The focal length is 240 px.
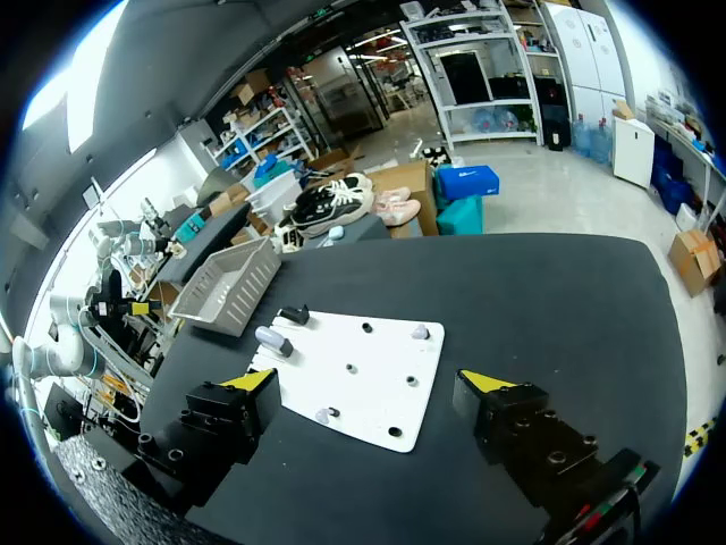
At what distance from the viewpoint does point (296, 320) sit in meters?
0.371

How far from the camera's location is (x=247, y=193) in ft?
6.959

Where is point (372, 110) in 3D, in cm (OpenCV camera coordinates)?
(9.6, -367.8, 407.7)

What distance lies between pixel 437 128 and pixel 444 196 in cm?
296.4

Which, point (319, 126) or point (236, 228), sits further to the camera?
point (319, 126)

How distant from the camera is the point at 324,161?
2.594 metres

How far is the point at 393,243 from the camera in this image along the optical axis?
1.446 feet

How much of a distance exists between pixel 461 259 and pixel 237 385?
342mm

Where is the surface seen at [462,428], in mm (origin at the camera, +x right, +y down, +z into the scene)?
(96, 146, 199)

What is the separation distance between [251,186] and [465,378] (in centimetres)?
299.4

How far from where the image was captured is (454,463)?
177mm

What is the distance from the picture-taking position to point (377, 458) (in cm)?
21.0

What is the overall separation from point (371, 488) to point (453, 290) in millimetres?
272

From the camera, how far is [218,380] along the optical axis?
1.260ft

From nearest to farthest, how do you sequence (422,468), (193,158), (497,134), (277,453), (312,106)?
(422,468), (277,453), (497,134), (312,106), (193,158)

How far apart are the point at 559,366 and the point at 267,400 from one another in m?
0.275

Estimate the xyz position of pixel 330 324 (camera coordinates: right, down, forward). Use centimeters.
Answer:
(-5.7, 5.9, 35.7)

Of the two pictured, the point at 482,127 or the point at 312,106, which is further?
the point at 312,106

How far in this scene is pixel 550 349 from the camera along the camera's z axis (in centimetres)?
20.6

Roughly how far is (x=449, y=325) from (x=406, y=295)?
83mm

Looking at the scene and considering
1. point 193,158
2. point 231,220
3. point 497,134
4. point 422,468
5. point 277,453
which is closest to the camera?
point 422,468

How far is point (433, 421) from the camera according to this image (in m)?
0.216

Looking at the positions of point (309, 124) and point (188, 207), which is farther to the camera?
point (188, 207)
